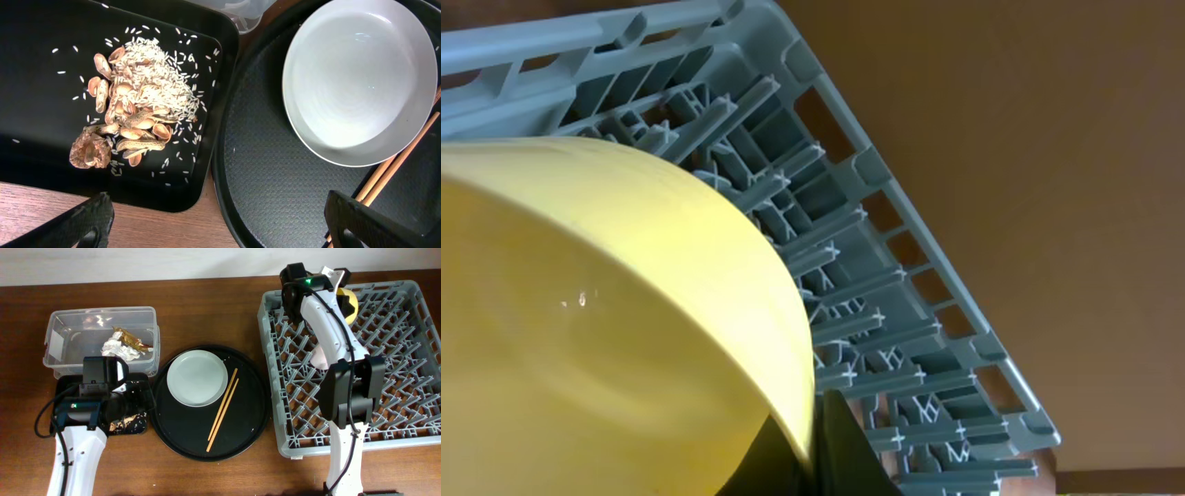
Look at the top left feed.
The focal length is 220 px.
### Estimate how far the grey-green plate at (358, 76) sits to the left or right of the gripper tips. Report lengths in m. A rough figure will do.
Roughly 0.16 m right.

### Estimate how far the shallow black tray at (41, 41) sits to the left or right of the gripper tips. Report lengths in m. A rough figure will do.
Roughly 0.17 m left.

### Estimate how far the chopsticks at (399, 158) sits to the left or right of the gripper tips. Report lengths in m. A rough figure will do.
Roughly 0.22 m right.

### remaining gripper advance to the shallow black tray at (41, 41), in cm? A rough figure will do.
16 cm along the approach axis.

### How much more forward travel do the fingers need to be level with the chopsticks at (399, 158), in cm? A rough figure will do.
Around 16 cm forward.

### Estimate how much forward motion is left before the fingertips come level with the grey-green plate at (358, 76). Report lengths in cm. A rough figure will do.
Looks like 19 cm.

